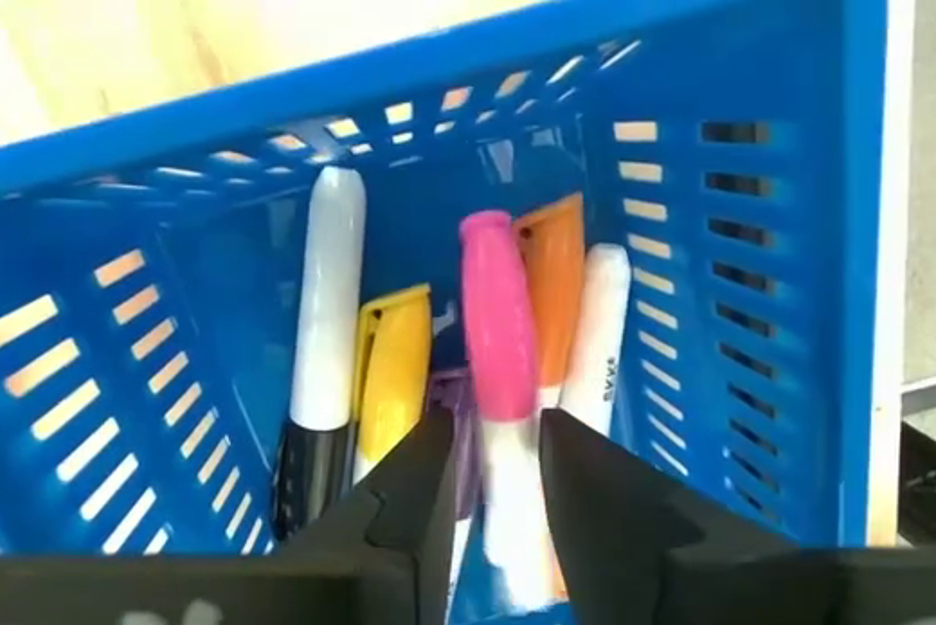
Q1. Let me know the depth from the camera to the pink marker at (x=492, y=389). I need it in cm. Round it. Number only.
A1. 11

